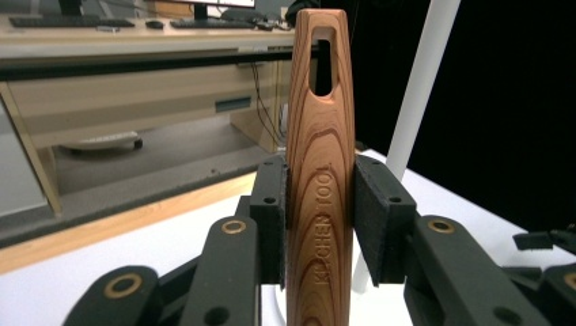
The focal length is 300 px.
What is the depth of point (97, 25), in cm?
129.5
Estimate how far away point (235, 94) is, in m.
1.600
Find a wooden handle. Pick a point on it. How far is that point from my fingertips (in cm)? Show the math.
Where the fingertips would meet: pixel (313, 182), depth ≈ 11.4 cm
Wooden handle: pixel (321, 118), depth ≈ 9.1 cm
Forward = object depth - fingertip depth = 9.1 - 11.4 = -2.3 cm
Right of the fingertips ≈ 0.1 cm
Down from the fingertips ≈ -2.1 cm
Total distance = √(forward² + right² + down²) = √((-2.3)² + 0.1² + (-2.1)²) = 3.1 cm
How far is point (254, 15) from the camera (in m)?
1.916
